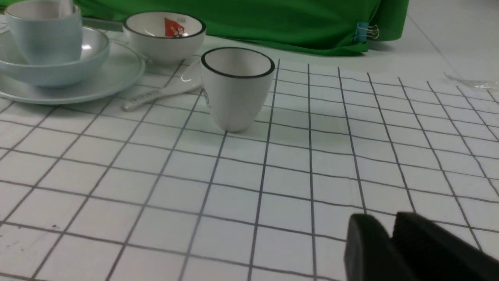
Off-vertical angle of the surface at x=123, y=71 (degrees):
78 deg
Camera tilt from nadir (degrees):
54 deg
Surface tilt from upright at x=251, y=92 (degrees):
9 deg
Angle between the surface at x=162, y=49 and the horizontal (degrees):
69 deg
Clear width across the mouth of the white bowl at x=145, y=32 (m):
0.109 m
